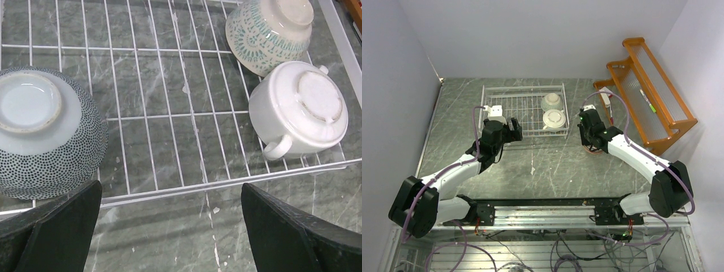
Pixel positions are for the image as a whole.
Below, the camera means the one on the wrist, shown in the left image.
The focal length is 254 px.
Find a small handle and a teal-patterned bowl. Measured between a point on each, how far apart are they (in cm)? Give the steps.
Small handle: pixel (278, 148), depth ~ 25.6 cm
Teal-patterned bowl: pixel (267, 33), depth ~ 28.7 cm
Gap across the image ~ 13.3 cm
Depth gap = 28.7 - 25.6 = 3.1 cm
Straight-line distance = sqrt(gap across the image**2 + depth gap**2) = sqrt(13.3**2 + 3.1**2) = 13.7 cm
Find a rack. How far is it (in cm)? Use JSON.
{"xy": [161, 117], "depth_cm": 31.6}
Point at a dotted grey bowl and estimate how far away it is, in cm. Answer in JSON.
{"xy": [32, 133], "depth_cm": 17.0}
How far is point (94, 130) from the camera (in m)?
0.207
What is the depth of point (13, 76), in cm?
17.8
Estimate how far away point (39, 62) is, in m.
0.294
